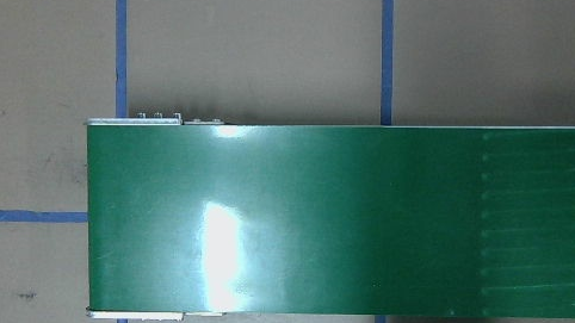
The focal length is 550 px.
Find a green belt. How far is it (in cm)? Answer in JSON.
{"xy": [414, 221], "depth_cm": 43.2}
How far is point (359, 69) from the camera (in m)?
0.497
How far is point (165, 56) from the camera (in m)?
0.504
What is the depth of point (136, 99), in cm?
50.7
